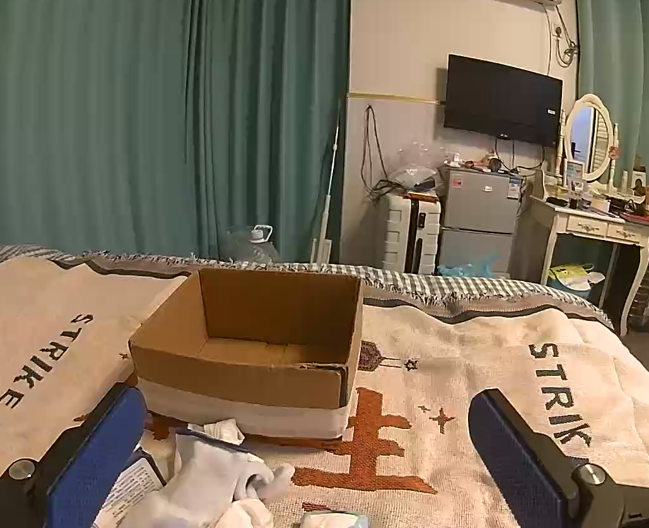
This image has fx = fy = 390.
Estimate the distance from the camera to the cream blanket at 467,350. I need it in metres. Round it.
0.5m
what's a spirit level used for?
it's used to check whether a surface is perfectly horizontal or vertical.
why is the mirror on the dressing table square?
it's not square, it's oval.
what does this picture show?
a bedroom seen from a gripper's camera, with an empty cardboard box on a blanket-covered bed.
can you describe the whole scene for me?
an open cardboard box sits on a bed covered with a patterned cream blanket, with some white cloth items in front of it and a gripper's two jaws at the edges. behind the bed there are long green curtains, a white suitcase and a small grey fridge. a black tv hangs on the wall, next to a white dressing table with an oval mirror.
